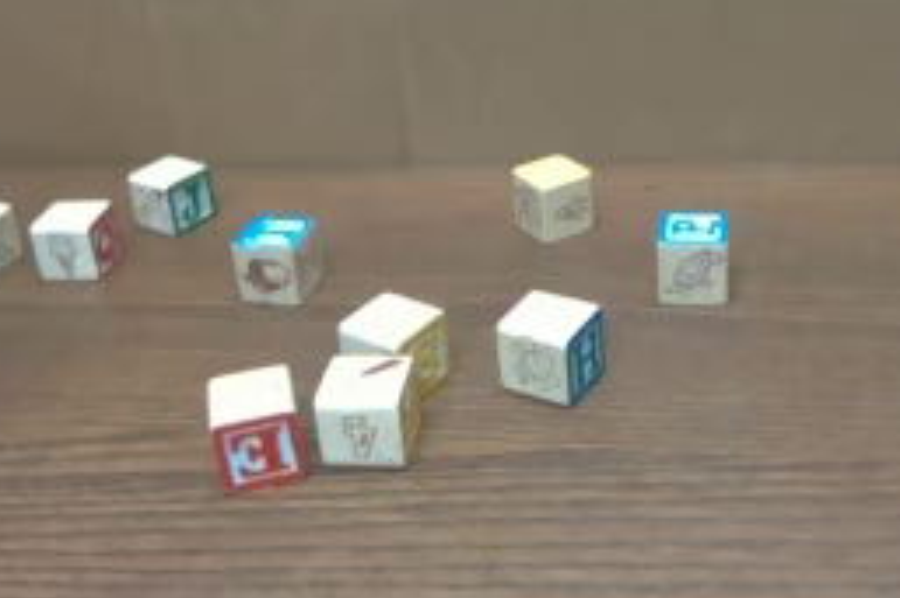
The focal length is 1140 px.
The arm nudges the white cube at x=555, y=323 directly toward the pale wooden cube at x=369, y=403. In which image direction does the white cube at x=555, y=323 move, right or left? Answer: left
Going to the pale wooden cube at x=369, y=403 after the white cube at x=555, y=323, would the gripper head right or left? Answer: left
